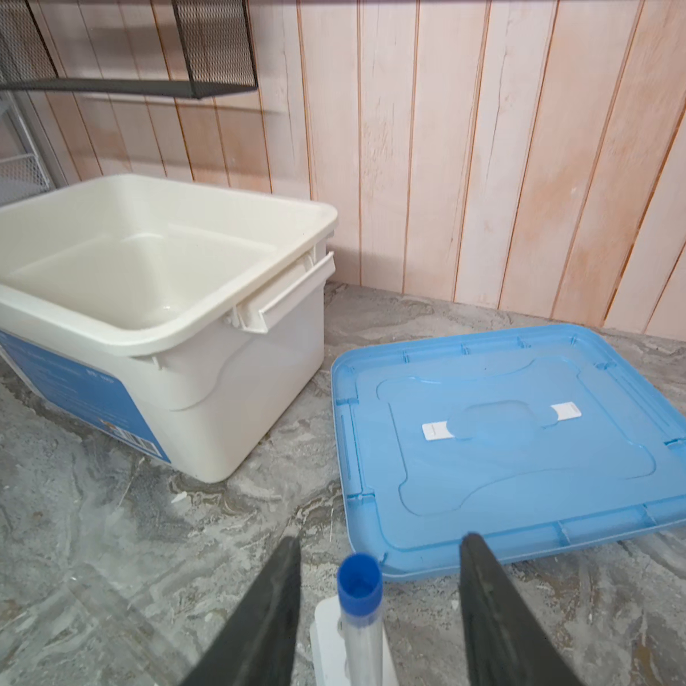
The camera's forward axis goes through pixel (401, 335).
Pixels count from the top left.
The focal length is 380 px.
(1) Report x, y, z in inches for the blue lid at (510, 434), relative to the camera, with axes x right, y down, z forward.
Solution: 5.1, 3.6, 14.7
